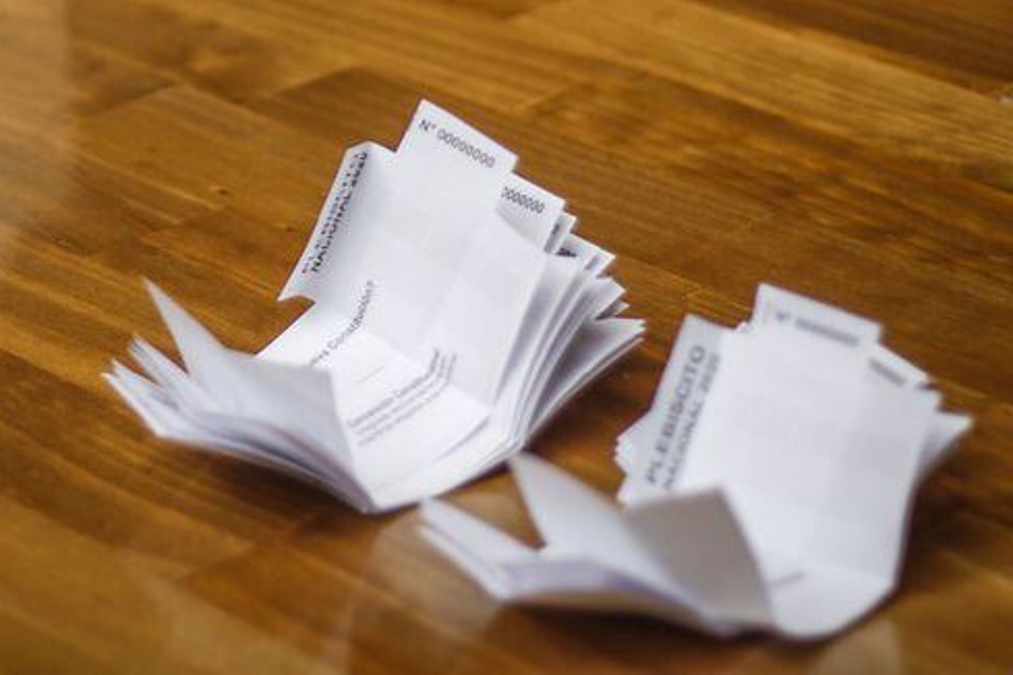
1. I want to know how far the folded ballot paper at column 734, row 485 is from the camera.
102 centimeters.
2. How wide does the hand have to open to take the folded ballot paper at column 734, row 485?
Just about 10 centimeters.
